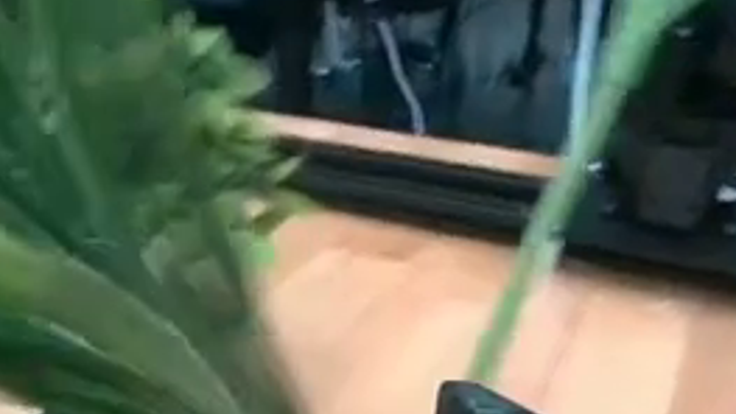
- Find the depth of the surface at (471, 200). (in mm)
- Roughly 576 mm from the viewpoint.
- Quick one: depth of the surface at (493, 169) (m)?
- The camera is 0.624 m from the surface at (493, 169).
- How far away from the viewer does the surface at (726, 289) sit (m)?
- About 0.511 m from the camera.
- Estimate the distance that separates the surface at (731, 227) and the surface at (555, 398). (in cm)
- Best guess: 17.7 cm.
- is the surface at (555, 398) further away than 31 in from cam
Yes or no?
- No.
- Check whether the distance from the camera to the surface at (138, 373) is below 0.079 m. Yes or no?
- No.
